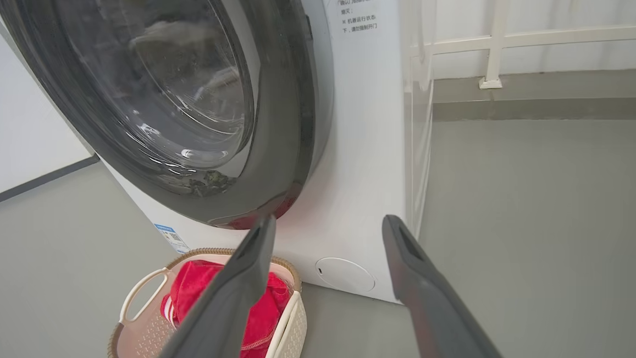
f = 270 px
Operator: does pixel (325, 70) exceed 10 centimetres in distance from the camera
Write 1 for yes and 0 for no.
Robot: 1
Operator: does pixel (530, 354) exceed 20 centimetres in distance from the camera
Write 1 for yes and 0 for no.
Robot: 1
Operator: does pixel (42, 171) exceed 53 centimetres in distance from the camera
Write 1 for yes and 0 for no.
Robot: 1
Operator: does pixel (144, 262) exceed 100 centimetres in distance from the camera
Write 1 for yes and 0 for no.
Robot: 0
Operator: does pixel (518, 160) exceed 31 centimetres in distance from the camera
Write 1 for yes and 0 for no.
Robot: 1
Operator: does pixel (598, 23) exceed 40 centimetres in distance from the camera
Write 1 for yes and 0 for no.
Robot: 1
